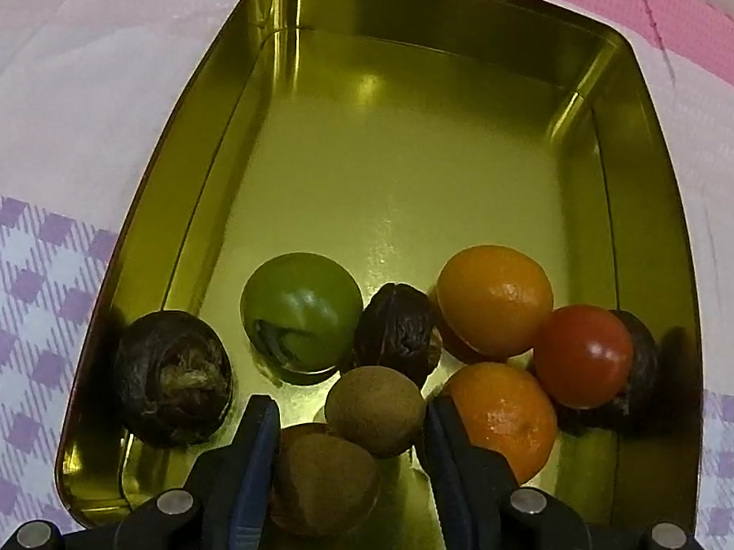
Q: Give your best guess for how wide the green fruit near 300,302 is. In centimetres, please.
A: Looks like 3.5 cm.
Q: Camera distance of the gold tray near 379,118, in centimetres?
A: I'd say 20.8 cm.
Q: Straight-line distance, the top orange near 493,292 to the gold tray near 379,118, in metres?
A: It's about 0.103 m.
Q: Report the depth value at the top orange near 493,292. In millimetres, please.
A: Roughly 146 mm from the viewpoint.
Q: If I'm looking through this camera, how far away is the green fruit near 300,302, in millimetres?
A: It's about 138 mm away.
